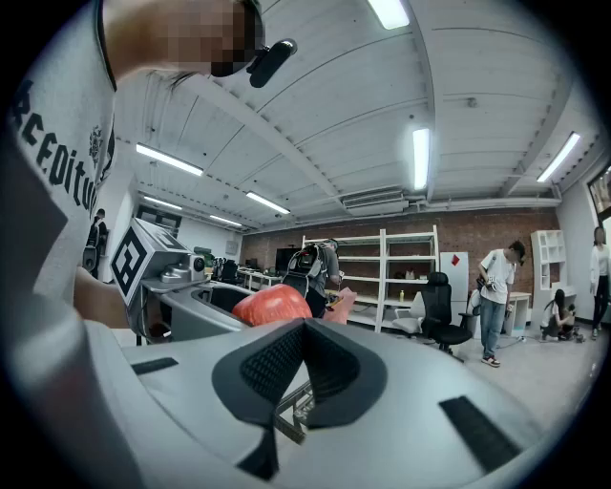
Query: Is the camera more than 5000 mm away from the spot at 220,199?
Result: No
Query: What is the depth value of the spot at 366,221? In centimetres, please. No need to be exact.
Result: It's roughly 319 cm from the lens.
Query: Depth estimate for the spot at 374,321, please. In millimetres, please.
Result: Around 2218 mm.
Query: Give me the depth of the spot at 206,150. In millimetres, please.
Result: 1753 mm or so.
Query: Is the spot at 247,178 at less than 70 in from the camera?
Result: No
